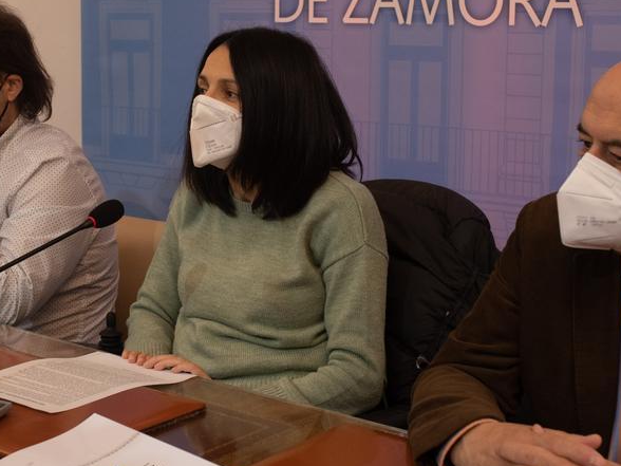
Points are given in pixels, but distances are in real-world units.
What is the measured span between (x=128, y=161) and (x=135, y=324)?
4.88 ft

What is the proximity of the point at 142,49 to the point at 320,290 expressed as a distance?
1.72 m

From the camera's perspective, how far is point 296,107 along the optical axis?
1.91m

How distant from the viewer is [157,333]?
6.73 feet

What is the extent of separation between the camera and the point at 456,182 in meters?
2.75

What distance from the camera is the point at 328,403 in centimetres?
177

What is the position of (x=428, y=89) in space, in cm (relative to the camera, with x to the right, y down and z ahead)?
(30, -36, 277)

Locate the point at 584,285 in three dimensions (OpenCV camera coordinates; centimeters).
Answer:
(35, 7, 142)

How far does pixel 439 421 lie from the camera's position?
4.03ft

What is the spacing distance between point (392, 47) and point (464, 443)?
1.78 meters

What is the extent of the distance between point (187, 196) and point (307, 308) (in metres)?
0.35

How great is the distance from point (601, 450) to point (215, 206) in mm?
861

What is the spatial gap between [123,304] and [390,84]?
91cm

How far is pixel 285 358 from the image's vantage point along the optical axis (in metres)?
1.90

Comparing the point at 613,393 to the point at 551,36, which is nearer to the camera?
the point at 613,393

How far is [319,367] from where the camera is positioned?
1896 mm

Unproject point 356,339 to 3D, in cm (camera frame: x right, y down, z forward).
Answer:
(7, 17, 179)

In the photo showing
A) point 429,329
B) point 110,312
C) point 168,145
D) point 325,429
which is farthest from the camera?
point 168,145

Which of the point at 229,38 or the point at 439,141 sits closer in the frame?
the point at 229,38

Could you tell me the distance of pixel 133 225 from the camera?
8.56ft

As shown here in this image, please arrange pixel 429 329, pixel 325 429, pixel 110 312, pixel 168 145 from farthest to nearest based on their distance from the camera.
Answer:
pixel 168 145
pixel 110 312
pixel 429 329
pixel 325 429

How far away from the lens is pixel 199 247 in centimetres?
202

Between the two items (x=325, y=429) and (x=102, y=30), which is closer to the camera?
(x=325, y=429)
